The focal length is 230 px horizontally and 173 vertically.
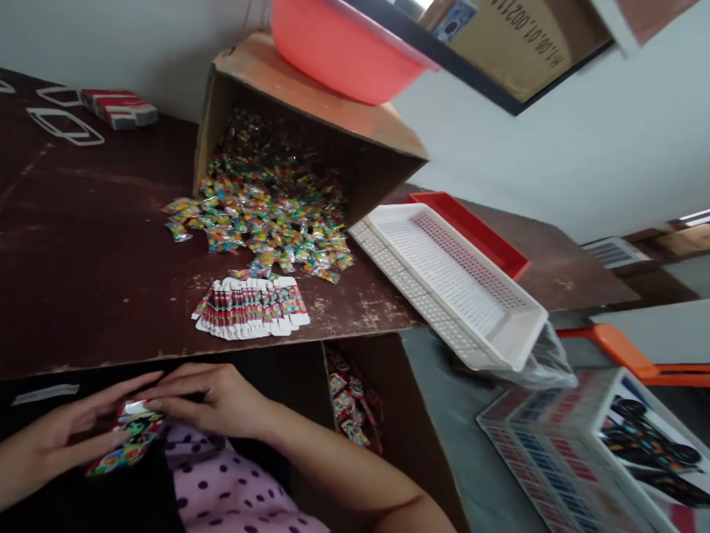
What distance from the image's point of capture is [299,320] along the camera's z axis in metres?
0.439

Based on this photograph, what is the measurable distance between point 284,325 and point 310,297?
0.347ft

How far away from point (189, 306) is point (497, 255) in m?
1.342

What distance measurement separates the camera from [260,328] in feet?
1.219

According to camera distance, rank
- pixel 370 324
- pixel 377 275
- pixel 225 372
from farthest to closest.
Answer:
pixel 377 275, pixel 370 324, pixel 225 372

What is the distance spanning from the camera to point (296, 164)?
0.664m

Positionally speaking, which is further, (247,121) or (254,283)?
(247,121)

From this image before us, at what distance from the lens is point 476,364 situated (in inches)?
24.88

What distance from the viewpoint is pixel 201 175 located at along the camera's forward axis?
1.406ft

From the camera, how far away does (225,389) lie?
0.218 meters

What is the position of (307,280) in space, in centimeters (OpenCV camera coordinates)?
(-11.0, 4.3, 51.5)

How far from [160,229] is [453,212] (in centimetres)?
124.4

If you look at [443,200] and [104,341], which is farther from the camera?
[443,200]

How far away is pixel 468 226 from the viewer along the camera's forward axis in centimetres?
128.1

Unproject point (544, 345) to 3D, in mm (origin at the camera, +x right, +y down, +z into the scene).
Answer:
(1025, 589, 1613)

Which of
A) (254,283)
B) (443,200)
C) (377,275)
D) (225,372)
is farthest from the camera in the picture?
(443,200)

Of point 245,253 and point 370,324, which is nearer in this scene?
point 245,253

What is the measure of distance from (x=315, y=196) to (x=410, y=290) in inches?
16.80

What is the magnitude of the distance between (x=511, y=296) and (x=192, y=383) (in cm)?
97.8

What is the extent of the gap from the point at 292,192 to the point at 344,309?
44.8 cm

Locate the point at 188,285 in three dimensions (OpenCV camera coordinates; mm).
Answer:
(-294, 46, 352)

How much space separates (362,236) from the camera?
0.692m

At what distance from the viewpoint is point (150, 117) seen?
0.479m
